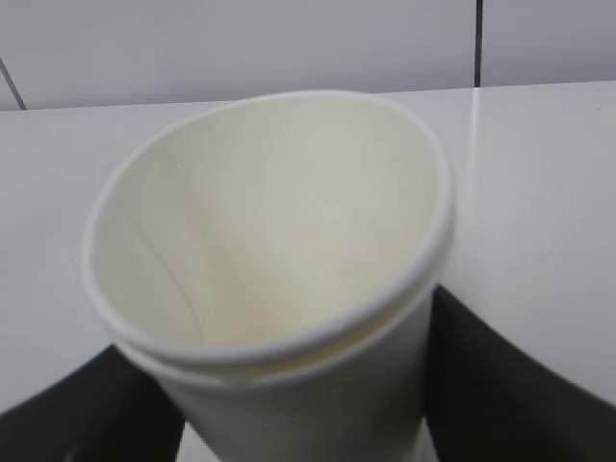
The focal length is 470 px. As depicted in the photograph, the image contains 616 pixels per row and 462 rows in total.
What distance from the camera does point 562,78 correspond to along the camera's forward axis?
301 mm

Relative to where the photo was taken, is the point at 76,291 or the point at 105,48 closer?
the point at 76,291

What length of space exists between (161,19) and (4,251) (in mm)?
209

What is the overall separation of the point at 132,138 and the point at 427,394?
302 mm

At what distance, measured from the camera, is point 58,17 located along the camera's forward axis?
395mm

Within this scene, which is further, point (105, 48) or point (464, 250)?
point (105, 48)

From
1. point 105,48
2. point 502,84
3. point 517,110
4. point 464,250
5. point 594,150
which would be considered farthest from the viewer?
point 105,48

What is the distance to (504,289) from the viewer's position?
17.0cm

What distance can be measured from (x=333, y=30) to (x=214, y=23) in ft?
0.303

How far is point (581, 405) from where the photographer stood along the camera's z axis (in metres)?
0.069

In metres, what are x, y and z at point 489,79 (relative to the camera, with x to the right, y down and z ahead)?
(0.118, -0.088, 0.312)

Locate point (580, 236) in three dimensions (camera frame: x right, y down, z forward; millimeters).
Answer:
(104, 9, 183)

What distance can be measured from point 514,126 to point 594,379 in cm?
15.6

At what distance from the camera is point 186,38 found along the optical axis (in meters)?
0.369

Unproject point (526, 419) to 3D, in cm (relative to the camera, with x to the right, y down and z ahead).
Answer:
(3.2, 3.0, 7.0)

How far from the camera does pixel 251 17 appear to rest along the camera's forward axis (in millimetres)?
342

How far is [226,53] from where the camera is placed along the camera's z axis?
365 millimetres

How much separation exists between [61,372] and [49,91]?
355 millimetres

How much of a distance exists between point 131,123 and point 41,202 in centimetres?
10.5

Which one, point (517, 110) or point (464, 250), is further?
point (517, 110)

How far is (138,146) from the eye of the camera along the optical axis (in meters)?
0.332

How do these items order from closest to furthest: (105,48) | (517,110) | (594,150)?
(594,150) < (517,110) < (105,48)

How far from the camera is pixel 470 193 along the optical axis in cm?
21.7
